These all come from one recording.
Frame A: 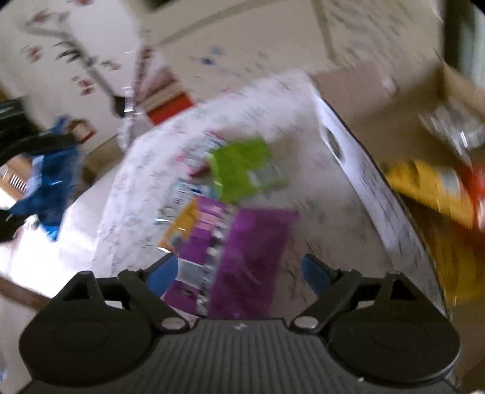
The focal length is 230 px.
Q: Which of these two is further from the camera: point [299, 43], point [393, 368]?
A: point [299, 43]
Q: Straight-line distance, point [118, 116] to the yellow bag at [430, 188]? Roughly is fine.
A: about 114 cm
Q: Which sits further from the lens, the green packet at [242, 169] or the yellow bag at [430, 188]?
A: the green packet
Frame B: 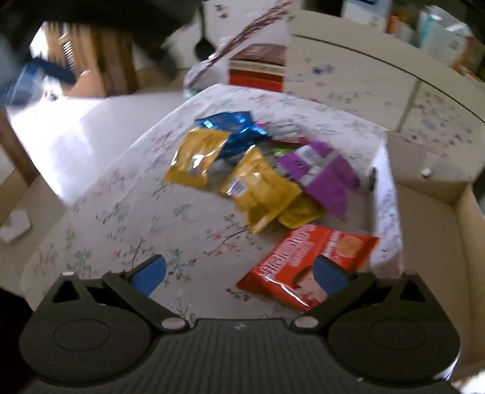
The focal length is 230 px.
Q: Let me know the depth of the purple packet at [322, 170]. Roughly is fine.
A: about 27 cm
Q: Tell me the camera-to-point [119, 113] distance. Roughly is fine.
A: about 95 cm
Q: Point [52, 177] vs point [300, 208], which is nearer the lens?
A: point [300, 208]
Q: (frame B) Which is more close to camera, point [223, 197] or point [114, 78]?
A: point [223, 197]
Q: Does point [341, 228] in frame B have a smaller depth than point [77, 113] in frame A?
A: yes
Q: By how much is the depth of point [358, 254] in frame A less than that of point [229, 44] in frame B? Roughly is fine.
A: 58 cm
